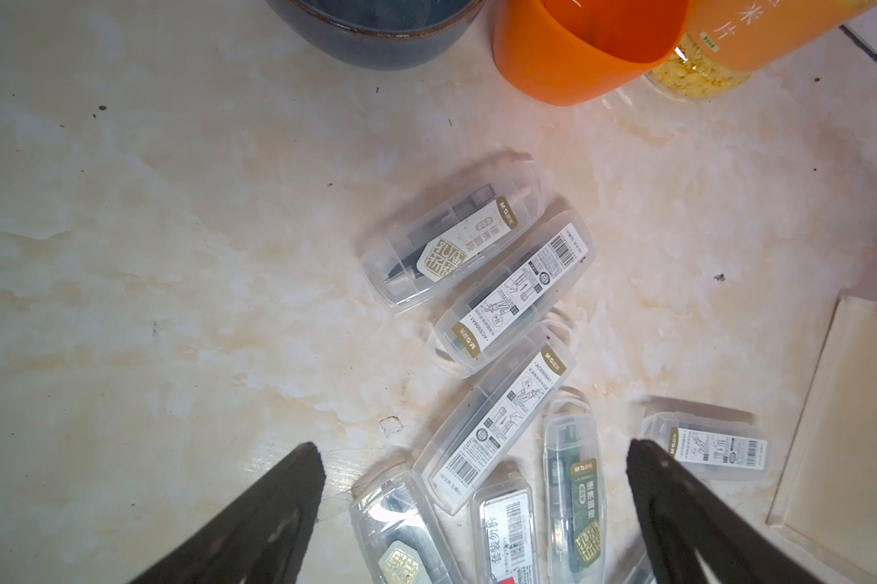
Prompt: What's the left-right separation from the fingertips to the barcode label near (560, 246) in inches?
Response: 2.4 inches right to line up with the barcode label near (560, 246).

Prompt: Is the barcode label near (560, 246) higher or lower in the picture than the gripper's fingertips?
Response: The barcode label near (560, 246) is higher in the picture.

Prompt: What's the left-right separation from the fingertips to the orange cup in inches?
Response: 2.0 inches right to line up with the orange cup.

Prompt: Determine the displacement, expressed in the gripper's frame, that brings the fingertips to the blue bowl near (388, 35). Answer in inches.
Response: In gripper coordinates, the offset from the fingertips to the blue bowl near (388, 35) is 1.5 inches left, 4.5 inches up and 4.6 inches forward.

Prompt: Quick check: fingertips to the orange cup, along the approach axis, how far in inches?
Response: 5.6 inches from the fingertips.

